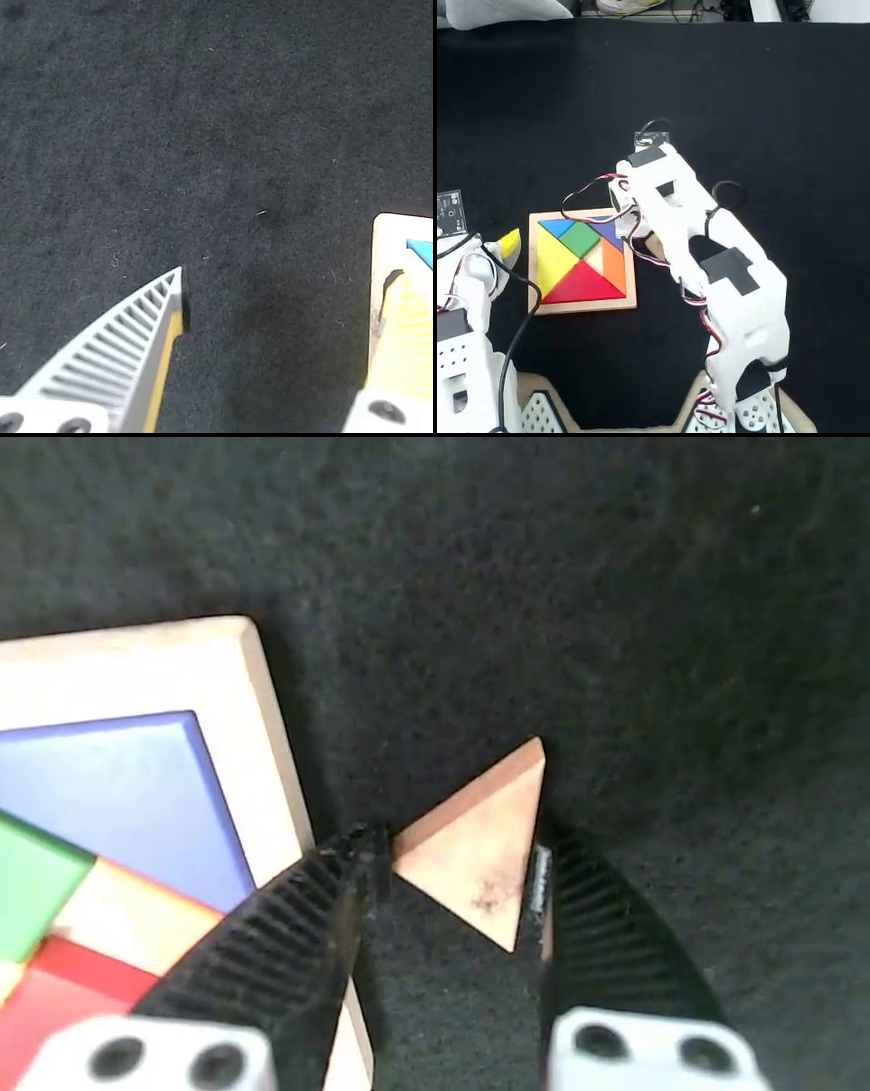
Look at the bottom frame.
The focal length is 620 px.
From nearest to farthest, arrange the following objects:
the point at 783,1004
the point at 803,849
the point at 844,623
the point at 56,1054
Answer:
the point at 56,1054 → the point at 844,623 → the point at 803,849 → the point at 783,1004

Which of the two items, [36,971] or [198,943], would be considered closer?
[198,943]

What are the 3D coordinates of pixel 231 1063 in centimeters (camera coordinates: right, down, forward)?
(-2.3, 3.7, 7.5)

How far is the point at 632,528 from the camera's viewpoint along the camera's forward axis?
8.4cm

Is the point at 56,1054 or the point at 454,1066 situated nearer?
the point at 56,1054

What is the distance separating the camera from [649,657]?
9.5cm

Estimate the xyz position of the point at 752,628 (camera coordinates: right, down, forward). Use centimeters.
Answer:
(4.9, -1.9, 9.3)

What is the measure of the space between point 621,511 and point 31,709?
0.09 meters

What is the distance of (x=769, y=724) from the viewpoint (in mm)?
103

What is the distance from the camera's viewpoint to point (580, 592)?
89 mm

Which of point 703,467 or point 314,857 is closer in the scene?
point 703,467

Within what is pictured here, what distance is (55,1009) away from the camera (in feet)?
0.41

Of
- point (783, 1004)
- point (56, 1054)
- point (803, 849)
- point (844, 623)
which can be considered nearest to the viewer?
point (56, 1054)

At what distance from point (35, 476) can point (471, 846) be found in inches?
3.31

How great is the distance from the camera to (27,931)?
113mm

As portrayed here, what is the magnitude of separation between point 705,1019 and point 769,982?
81 millimetres

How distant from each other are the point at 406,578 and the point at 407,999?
0.10 meters

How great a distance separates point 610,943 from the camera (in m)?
0.09

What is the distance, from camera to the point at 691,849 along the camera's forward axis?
0.12 metres

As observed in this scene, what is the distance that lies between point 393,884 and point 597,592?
67 mm

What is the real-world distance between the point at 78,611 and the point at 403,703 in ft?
0.16

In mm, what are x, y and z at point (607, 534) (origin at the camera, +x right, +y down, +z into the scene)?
(24, -30, 84)

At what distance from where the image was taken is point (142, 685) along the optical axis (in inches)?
3.46
